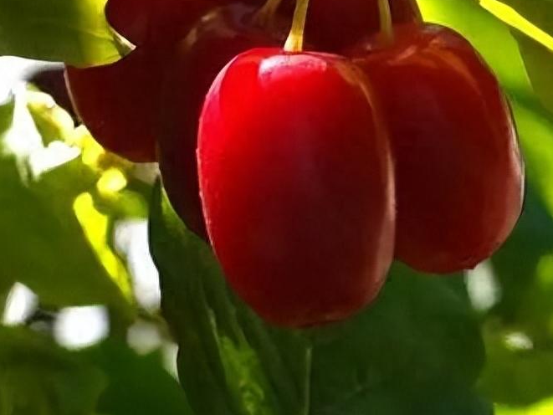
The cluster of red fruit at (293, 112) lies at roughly 5 in from the camera.
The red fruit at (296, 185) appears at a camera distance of 5 in.
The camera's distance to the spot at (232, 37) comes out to 5 in.
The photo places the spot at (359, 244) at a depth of 5 in.
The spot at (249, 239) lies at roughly 5 in from the camera.
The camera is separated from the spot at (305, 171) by 5 in.
